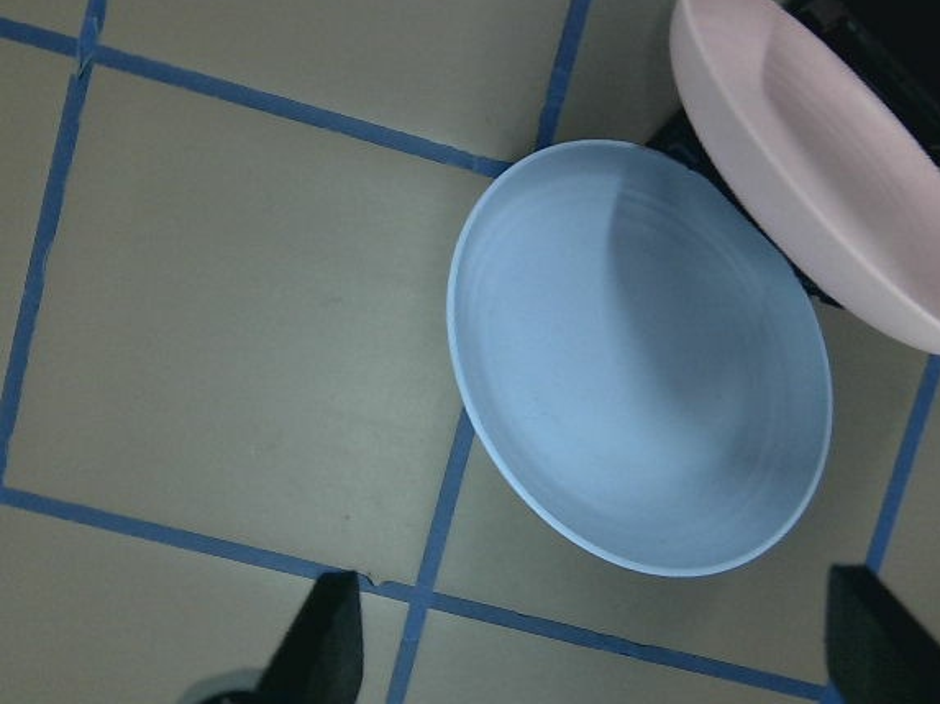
Operator: from the fingertips, is the plate located at (640, 358) under 500mm away
Write 1 for yes and 0 for no.
Robot: 1
